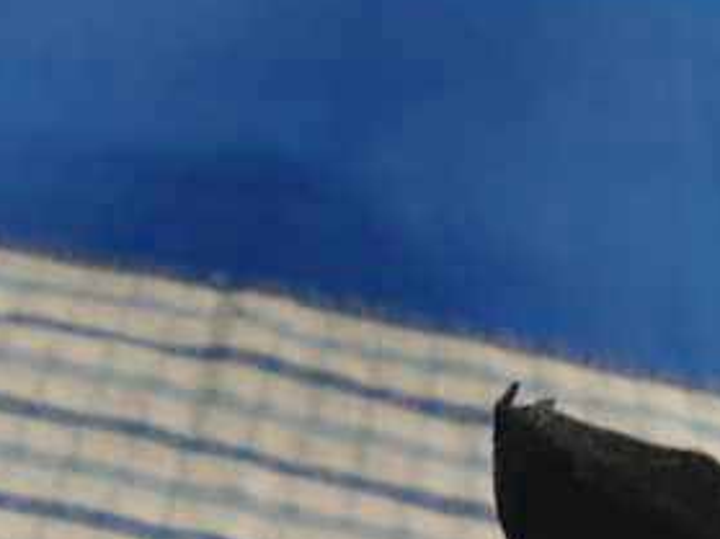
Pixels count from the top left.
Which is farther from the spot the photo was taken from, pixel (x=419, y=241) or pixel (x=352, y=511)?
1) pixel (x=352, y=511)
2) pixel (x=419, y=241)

2)

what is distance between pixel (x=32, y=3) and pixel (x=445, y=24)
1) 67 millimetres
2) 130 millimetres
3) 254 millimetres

2)

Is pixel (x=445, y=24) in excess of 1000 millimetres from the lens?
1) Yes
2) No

2)

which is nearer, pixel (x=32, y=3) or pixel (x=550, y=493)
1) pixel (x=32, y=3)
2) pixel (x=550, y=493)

2)

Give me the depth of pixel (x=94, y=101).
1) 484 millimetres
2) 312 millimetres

1)

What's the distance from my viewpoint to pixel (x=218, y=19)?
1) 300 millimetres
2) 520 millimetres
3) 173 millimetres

2)

